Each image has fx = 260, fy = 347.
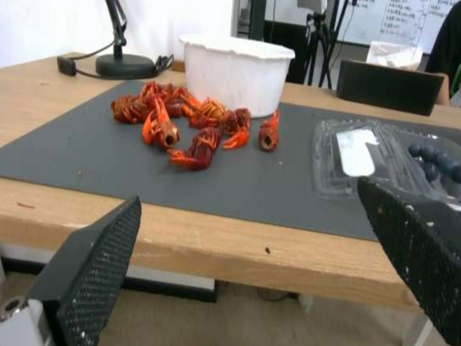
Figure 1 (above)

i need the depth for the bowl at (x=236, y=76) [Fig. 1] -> 44.0 cm
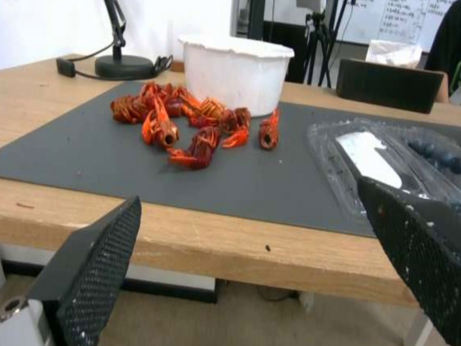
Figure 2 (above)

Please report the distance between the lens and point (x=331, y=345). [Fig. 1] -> 104.5 cm
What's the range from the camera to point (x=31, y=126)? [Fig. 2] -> 36.4 cm
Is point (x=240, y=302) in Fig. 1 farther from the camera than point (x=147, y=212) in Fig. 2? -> yes
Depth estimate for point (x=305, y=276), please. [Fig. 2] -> 20.9 cm
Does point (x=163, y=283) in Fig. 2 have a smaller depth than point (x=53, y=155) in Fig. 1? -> no
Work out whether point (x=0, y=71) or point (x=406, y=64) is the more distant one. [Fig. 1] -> point (x=406, y=64)
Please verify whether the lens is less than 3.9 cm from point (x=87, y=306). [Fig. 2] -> no
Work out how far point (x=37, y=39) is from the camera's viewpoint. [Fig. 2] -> 81.1 cm
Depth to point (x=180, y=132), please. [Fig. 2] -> 39.4 cm
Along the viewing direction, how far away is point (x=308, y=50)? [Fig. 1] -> 235.2 cm
